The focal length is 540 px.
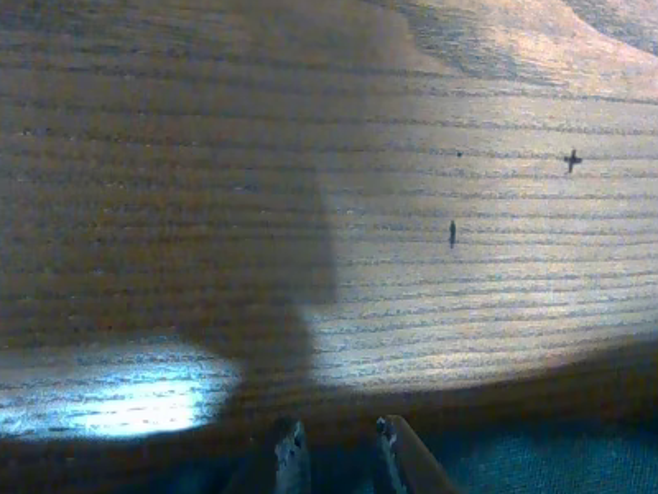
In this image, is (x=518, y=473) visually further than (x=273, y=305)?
Yes

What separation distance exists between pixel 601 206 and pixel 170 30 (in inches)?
4.50

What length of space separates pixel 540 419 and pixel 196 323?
0.331 ft

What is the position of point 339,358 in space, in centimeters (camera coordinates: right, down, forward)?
(0.3, 2.6, 12.3)

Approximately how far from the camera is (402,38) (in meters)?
0.114

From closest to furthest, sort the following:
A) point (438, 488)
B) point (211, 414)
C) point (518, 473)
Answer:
1. point (438, 488)
2. point (211, 414)
3. point (518, 473)

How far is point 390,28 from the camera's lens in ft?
0.369

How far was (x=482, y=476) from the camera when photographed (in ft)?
0.443

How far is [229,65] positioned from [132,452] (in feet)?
0.265

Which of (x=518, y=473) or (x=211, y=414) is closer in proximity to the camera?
(x=211, y=414)

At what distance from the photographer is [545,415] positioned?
14.9 centimetres

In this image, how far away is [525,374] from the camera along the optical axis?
0.143 metres

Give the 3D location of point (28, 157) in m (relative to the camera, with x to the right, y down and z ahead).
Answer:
(-0.053, -0.016, 0.095)

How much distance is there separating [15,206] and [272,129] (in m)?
0.049

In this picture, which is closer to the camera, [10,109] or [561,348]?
[10,109]

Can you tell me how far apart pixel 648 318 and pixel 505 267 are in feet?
0.189

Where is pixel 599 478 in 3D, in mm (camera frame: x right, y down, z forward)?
(72, 62, 139)

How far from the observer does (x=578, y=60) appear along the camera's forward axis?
0.130 metres

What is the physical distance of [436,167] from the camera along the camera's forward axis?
12.2cm

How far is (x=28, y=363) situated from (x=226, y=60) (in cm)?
6.8

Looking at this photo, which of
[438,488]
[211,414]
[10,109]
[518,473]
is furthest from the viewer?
[518,473]

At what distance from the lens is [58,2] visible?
0.092 metres

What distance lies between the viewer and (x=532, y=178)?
0.132m
